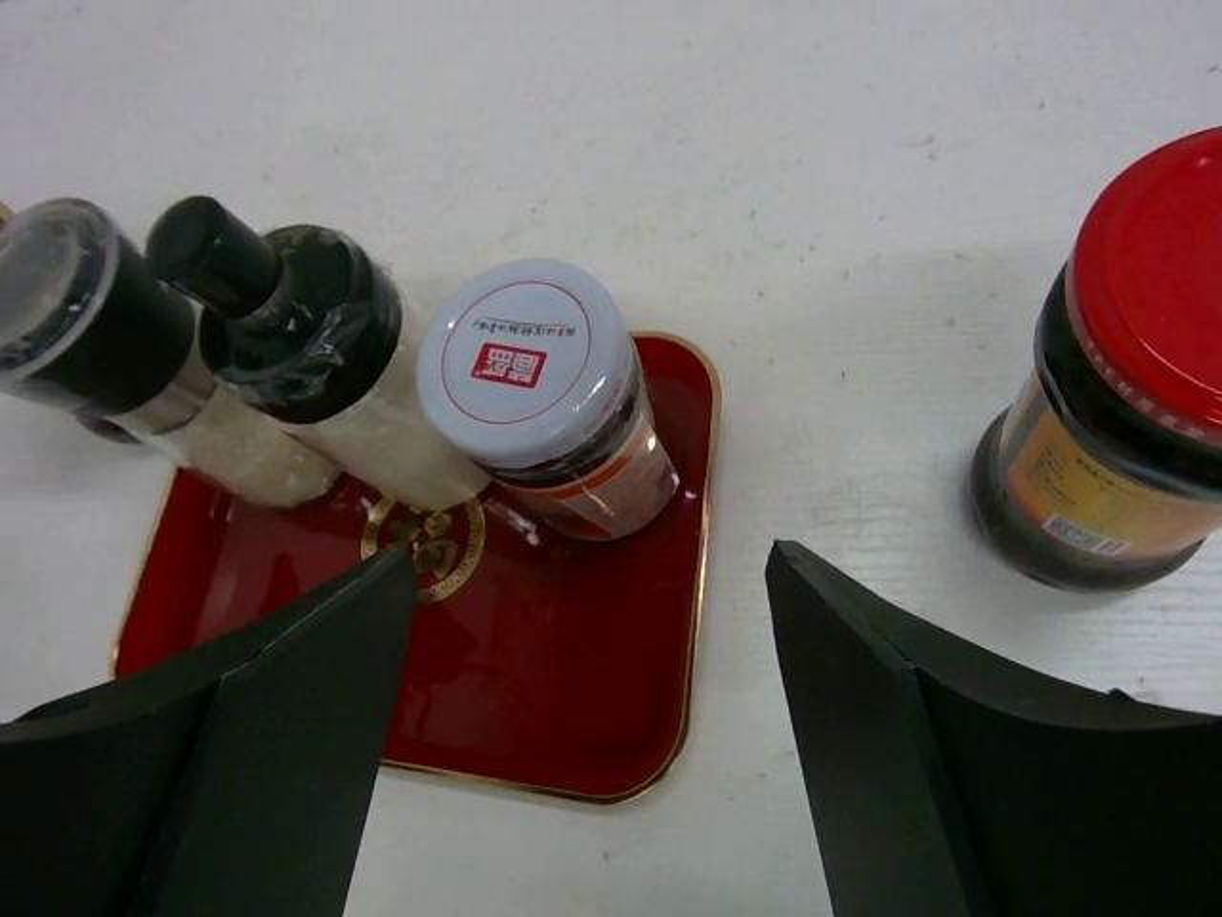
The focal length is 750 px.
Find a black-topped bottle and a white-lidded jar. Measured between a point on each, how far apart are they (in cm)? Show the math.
Black-topped bottle: pixel (308, 333), depth ≈ 20.8 cm
White-lidded jar: pixel (527, 367), depth ≈ 20.5 cm
Gap across the image ≈ 6.3 cm
Depth gap = 20.8 - 20.5 = 0.3 cm
Distance = √(gap across the image² + depth gap²) = √(6.3² + 0.3²) = 6.3 cm
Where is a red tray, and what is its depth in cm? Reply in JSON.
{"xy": [554, 644], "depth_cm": 27.6}
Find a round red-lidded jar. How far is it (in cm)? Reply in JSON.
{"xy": [1096, 476], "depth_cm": 16.8}
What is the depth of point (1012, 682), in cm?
7.7
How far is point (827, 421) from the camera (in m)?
0.281
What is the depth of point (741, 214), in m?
0.323
